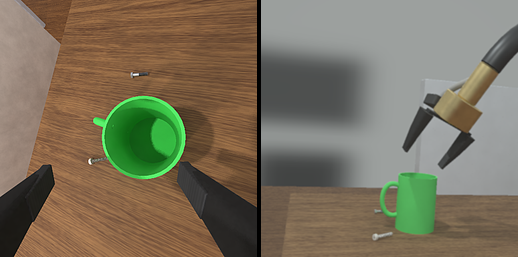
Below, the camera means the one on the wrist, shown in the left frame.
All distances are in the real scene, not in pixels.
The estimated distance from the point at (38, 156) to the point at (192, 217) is 32.4 cm.
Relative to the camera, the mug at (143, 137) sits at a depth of 25.1 cm.
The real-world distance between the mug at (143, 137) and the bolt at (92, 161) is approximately 10.5 cm.
